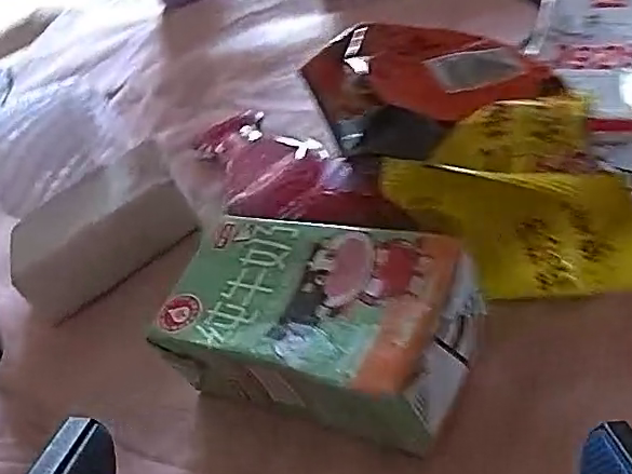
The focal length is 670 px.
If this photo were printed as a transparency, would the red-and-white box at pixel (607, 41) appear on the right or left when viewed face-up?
Right
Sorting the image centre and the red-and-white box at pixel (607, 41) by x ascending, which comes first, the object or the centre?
The centre
